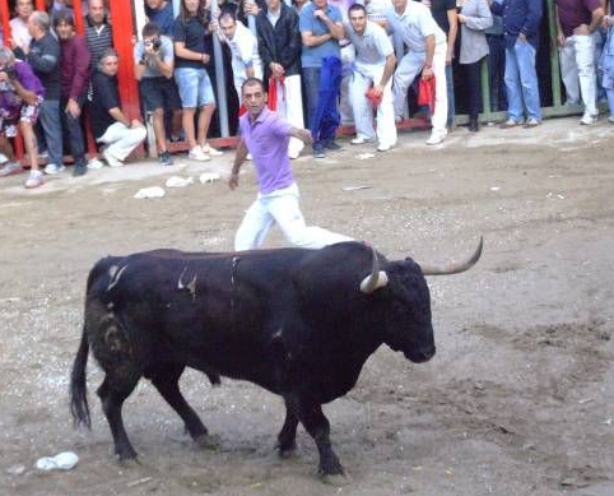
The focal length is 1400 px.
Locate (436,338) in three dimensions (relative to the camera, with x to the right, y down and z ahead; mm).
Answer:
(834, 583, 9039)

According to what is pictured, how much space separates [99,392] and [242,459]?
0.86 metres

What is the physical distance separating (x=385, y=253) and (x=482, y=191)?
2.30 metres

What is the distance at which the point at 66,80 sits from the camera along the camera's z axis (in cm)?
1542

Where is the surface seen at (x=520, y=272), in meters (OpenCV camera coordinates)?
(1.58, 0.18, 10.37)

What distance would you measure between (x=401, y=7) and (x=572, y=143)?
8.02 feet

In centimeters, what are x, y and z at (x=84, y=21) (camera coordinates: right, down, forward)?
(-249, -254, 1570)

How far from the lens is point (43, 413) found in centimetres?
809

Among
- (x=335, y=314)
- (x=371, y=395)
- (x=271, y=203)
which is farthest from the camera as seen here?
(x=271, y=203)

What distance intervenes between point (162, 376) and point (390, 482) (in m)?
1.46

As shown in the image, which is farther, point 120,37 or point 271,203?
point 120,37

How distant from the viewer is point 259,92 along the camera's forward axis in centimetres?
930

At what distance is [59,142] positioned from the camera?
15.5m

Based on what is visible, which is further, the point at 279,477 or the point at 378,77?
the point at 378,77

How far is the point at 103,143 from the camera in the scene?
15973 millimetres

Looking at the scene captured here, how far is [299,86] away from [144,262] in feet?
28.9

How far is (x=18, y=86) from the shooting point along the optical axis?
15.0 meters

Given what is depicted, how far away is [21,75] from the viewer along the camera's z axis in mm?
14993

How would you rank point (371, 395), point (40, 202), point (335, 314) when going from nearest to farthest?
point (335, 314) → point (371, 395) → point (40, 202)

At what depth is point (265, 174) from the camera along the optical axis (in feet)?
31.7

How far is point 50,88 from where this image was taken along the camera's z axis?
15277 mm

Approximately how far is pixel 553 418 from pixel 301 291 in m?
1.72

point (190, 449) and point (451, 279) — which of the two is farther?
point (451, 279)
